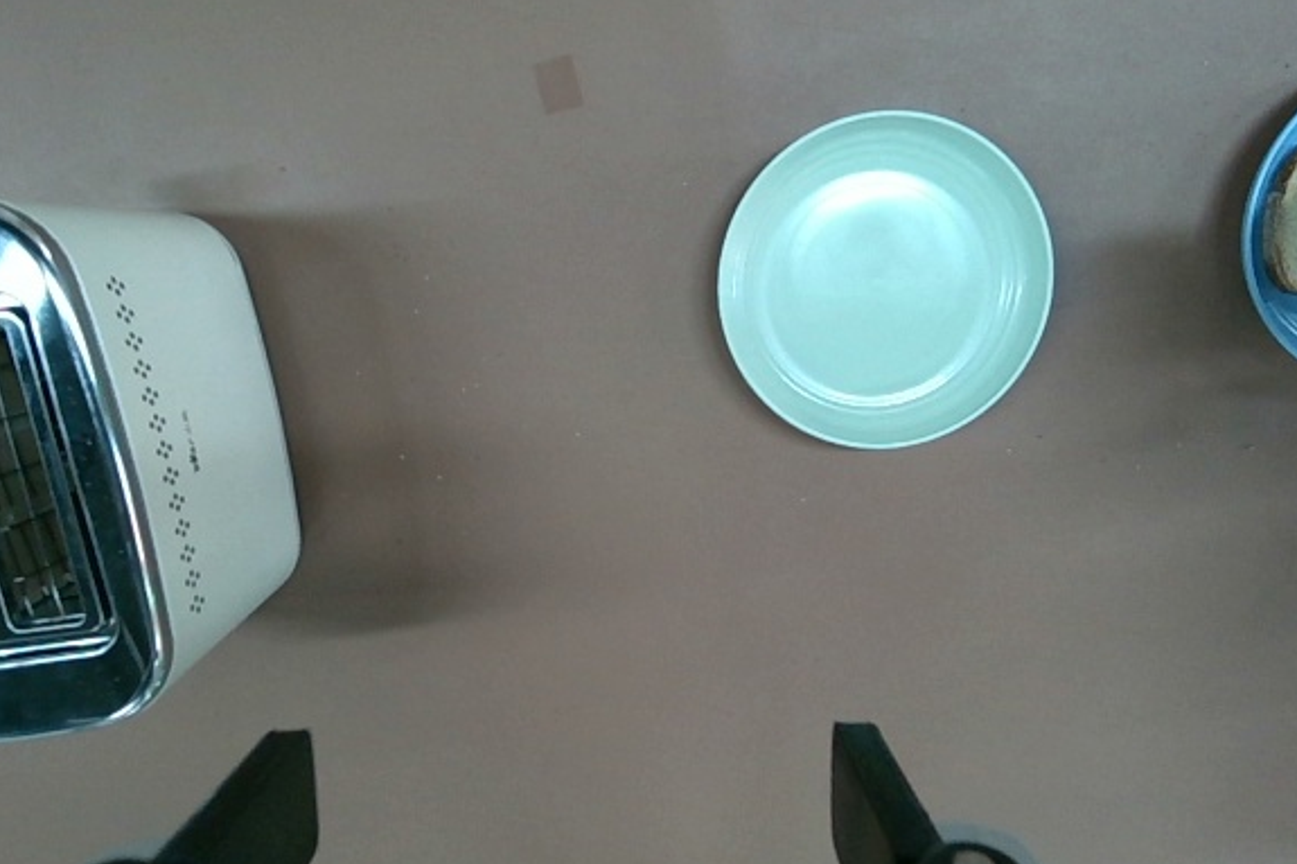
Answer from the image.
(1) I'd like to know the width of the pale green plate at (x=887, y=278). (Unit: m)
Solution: 0.200 meters
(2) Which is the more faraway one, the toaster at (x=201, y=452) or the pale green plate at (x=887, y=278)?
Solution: the pale green plate
